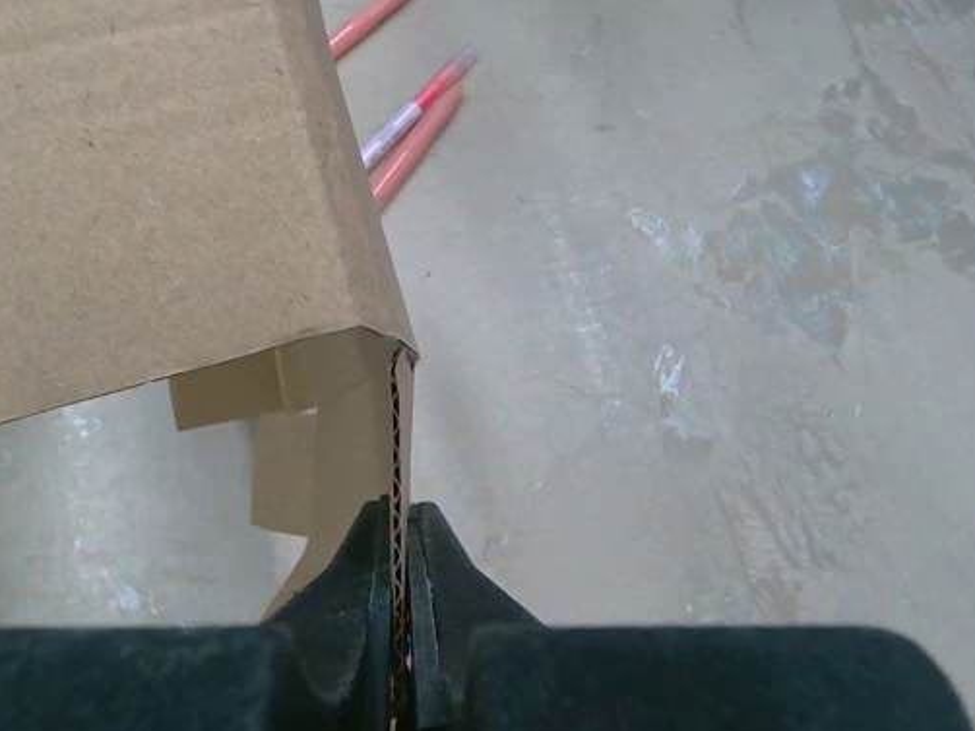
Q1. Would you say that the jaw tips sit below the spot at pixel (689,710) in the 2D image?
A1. no

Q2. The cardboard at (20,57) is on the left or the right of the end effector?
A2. left

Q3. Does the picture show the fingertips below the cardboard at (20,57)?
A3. yes

